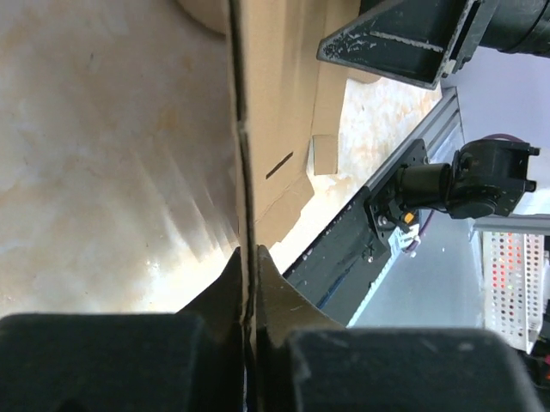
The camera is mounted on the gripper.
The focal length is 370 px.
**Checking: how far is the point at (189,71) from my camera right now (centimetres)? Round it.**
28

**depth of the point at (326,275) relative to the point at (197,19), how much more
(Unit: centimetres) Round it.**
14

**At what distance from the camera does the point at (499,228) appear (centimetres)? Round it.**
82

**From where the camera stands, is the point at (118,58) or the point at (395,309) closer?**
point at (118,58)

